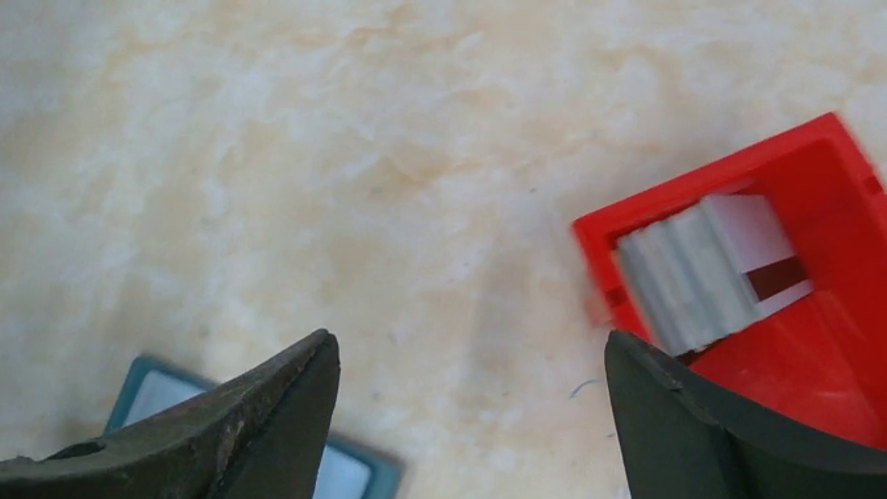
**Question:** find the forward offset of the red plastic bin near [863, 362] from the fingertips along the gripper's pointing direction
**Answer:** 5.6 cm.

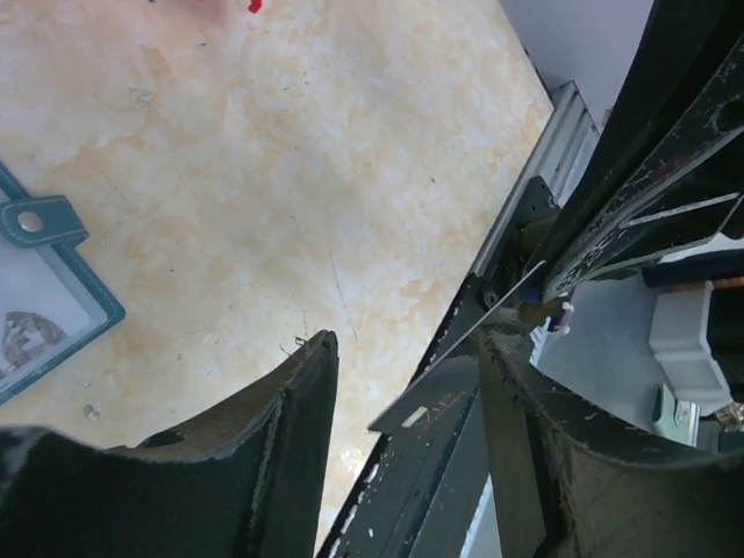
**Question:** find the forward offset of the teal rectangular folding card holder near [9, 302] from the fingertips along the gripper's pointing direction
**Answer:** 4.9 cm.

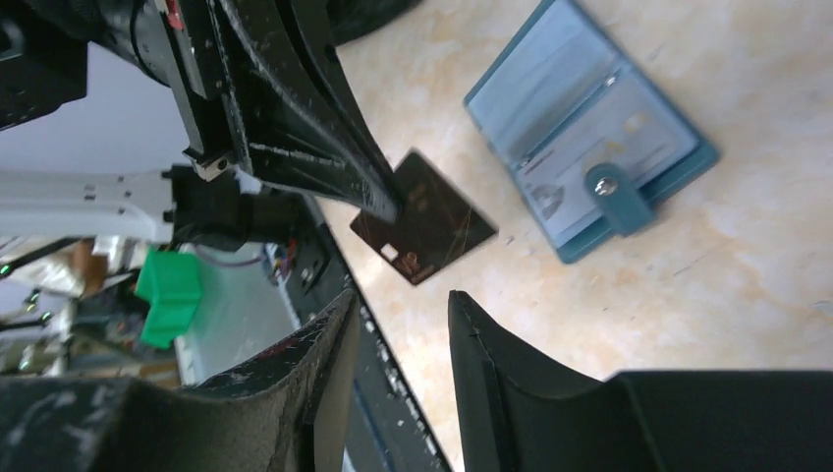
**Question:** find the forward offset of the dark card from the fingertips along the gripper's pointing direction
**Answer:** 6.1 cm.

